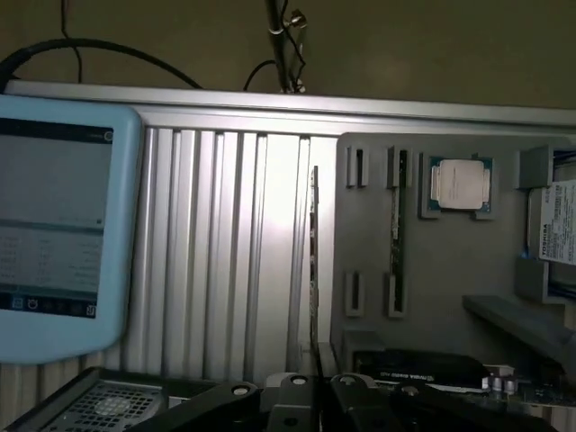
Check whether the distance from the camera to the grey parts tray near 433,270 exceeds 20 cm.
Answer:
Yes
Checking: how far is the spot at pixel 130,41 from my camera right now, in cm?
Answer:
About 118.9 cm
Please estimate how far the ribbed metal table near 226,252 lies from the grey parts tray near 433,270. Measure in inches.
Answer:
About 7.5 in
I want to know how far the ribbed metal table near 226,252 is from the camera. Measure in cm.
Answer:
About 33.1 cm
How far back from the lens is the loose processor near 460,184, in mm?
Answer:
About 303 mm
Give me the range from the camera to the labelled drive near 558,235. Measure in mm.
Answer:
About 269 mm
